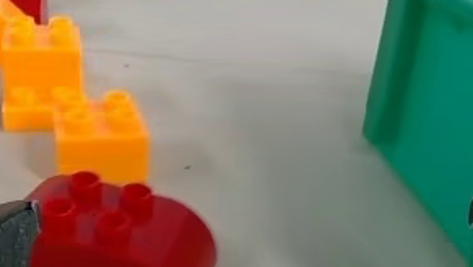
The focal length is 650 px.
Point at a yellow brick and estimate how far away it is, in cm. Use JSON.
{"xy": [103, 134], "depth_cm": 23.0}
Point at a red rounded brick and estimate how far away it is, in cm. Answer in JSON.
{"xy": [116, 243], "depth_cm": 17.6}
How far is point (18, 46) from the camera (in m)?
0.271
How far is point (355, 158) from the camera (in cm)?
29.1
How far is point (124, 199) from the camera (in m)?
0.189
